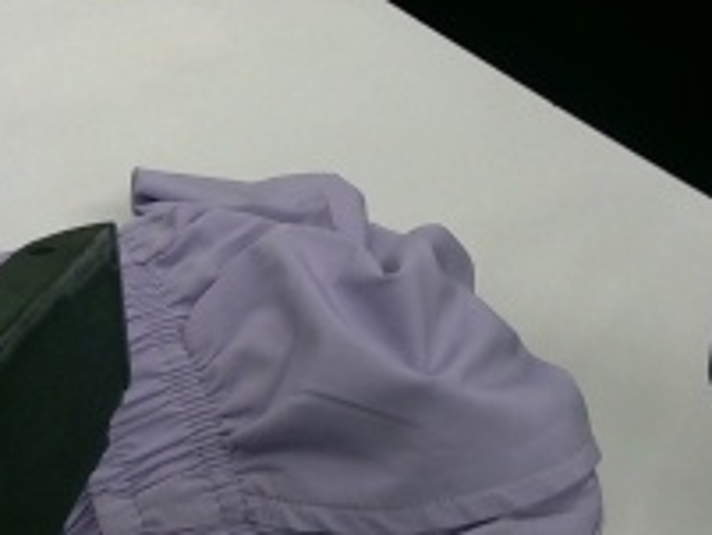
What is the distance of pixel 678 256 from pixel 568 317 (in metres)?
0.112

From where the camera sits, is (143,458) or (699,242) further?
(699,242)

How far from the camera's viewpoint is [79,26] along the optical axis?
1.413ft

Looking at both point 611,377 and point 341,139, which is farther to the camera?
point 341,139

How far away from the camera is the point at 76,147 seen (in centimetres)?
35.4

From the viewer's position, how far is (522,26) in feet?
3.495

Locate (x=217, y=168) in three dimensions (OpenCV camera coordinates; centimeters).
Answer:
(-6.8, -4.9, 37.5)

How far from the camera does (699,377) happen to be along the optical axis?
14.53 inches

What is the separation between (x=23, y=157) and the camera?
337mm

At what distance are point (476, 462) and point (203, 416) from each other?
0.237ft

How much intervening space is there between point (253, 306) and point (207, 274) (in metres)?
0.019

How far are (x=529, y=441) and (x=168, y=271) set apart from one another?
0.114m

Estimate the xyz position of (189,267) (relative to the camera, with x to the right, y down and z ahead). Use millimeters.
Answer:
(-49, 0, 228)

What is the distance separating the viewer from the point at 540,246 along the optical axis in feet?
1.349

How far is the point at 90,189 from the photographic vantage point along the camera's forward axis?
0.336m

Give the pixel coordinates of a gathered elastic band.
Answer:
[168,405]

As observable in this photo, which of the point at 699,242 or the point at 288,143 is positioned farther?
the point at 699,242

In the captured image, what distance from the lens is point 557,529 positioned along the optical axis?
20.1 centimetres
